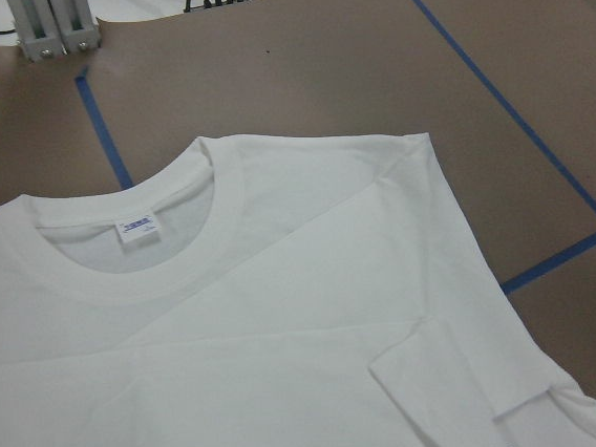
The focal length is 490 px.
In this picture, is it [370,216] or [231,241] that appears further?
[370,216]

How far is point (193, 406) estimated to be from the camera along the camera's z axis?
0.33 metres

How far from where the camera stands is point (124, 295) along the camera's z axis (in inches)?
14.30

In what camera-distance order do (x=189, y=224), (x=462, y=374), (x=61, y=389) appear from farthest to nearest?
1. (x=189, y=224)
2. (x=462, y=374)
3. (x=61, y=389)

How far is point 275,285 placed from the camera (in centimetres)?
38.4

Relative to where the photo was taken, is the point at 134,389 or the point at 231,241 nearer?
the point at 134,389

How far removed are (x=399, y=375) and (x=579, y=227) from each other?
0.24 metres

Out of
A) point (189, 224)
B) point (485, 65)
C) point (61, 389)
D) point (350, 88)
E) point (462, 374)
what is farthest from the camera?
point (485, 65)

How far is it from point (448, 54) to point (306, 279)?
0.34 m

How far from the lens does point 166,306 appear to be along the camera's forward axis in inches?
14.31

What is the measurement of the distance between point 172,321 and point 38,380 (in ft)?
0.31

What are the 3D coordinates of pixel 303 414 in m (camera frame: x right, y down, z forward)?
(0.004, 0.133, 0.336)

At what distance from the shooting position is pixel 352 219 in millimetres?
425

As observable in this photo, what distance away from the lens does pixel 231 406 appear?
333 mm

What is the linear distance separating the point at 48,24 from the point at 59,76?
44mm

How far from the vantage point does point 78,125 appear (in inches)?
17.03

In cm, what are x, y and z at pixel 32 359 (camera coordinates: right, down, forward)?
(-18.1, 9.3, 33.2)

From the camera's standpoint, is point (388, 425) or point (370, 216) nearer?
point (388, 425)

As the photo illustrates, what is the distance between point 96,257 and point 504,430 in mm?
330

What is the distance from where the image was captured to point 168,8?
672 mm

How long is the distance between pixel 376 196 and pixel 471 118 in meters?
0.16

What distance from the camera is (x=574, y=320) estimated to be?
40.9 centimetres

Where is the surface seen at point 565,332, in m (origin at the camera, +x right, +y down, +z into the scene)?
(0.223, 0.091, 0.403)
